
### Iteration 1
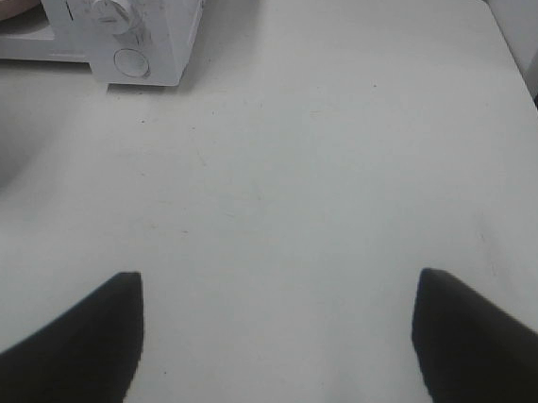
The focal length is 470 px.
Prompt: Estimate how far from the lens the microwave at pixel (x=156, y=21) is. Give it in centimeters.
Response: 45.4 centimetres

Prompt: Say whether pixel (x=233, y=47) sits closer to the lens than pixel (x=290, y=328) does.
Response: No

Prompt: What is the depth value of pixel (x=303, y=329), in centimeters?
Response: 36.7 centimetres

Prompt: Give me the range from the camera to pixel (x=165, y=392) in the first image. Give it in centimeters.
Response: 34.3 centimetres

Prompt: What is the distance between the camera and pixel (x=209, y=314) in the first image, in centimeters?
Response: 37.6 centimetres


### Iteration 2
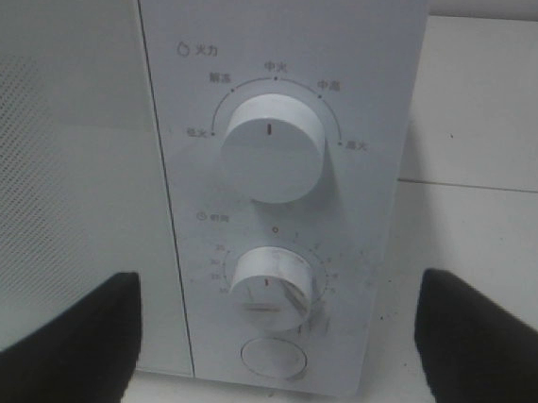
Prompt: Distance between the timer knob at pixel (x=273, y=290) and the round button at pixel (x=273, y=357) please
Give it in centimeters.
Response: 7.1 centimetres

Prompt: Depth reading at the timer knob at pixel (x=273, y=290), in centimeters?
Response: 20.2 centimetres

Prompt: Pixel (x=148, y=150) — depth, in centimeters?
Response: 18.9 centimetres

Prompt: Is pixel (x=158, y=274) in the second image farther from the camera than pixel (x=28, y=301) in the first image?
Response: No

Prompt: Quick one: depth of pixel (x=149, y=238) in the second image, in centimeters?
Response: 21.9 centimetres

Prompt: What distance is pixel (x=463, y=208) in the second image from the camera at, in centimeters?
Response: 44.3 centimetres

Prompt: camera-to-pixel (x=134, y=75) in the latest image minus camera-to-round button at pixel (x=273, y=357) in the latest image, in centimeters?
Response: -8.7 centimetres

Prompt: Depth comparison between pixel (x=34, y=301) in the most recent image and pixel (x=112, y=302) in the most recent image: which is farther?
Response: Pixel (x=34, y=301) in the most recent image

